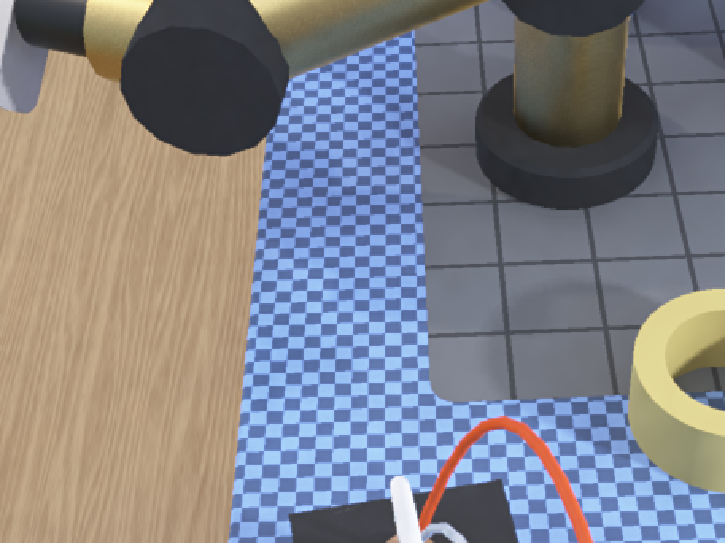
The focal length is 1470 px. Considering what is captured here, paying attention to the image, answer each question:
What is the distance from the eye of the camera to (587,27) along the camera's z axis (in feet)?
2.83

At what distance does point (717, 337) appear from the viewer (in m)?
0.83

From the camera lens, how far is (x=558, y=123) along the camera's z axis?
3.068 ft

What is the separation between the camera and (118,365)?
215.8 centimetres

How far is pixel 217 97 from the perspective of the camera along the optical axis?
0.83 m

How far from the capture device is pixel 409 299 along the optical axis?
907mm

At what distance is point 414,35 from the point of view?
1105 mm
